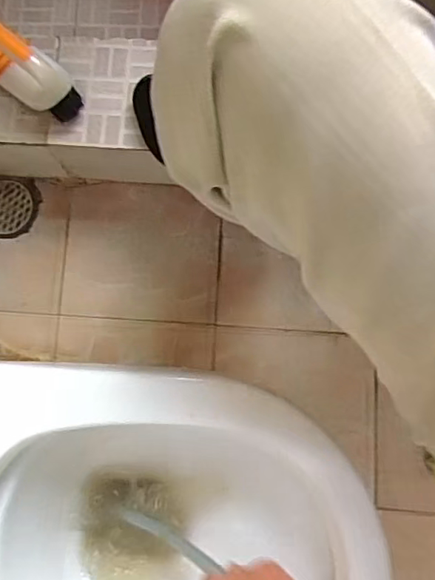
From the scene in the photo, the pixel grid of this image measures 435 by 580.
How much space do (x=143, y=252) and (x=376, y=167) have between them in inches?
24.09

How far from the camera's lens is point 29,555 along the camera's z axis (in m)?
0.58

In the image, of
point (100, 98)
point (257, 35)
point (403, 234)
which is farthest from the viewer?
point (100, 98)

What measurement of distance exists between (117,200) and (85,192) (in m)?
0.06

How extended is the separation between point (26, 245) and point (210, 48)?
67.1cm

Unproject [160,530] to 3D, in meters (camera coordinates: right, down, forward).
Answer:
(-0.060, 0.245, 0.570)

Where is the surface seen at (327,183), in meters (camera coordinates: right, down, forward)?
(0.052, -0.051, 0.247)

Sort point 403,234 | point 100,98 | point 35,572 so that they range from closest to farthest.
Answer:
point 403,234 < point 35,572 < point 100,98

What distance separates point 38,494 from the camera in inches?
23.11

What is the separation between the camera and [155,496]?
0.60 m

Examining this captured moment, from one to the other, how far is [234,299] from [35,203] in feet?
1.16

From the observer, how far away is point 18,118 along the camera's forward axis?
0.67m

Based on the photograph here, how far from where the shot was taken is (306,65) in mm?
219

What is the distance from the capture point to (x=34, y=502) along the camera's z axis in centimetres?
58.8

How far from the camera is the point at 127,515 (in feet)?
1.95

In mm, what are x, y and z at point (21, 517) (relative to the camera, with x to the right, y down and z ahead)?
(-207, 238, 579)

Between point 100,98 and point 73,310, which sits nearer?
point 100,98

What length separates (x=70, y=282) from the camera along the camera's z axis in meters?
0.82

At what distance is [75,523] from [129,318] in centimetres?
30.4

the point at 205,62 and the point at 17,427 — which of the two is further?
the point at 17,427

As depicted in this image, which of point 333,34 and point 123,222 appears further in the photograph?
point 123,222

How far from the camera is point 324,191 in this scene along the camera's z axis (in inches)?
9.84
